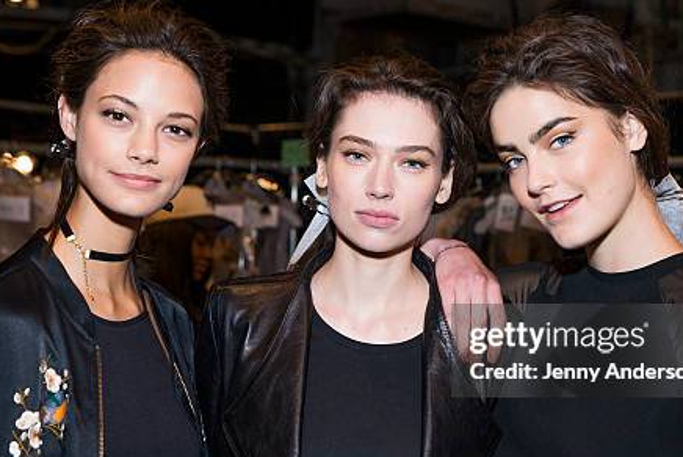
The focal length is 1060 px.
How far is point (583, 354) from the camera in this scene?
6.60 feet

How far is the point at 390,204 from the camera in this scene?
2.14 metres

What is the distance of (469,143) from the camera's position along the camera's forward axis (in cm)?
229

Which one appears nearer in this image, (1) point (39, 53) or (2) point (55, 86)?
(2) point (55, 86)

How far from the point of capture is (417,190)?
2155 millimetres

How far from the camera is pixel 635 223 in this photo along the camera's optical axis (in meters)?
1.99

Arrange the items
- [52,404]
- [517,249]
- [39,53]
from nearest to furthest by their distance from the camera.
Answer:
[52,404], [517,249], [39,53]

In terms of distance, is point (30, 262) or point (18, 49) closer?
point (30, 262)

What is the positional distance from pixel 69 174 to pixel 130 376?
0.45 meters

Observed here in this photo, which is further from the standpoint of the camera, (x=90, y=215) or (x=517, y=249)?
(x=517, y=249)

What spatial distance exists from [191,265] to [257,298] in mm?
2450

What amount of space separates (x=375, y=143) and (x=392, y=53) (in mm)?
266

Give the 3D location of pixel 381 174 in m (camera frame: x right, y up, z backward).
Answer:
(0.08, 0.11, -2.13)

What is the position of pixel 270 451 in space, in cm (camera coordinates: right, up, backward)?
(-14, -44, -207)

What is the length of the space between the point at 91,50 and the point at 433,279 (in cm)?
85

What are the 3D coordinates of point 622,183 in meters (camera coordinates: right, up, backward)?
(0.52, 0.08, -1.97)

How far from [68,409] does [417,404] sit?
674 millimetres

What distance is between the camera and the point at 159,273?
4473mm

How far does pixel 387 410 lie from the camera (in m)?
2.10

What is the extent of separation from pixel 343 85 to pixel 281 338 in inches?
21.8

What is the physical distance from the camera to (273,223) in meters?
4.95

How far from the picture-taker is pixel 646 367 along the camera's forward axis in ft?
6.22

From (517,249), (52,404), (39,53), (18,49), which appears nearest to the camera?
(52,404)
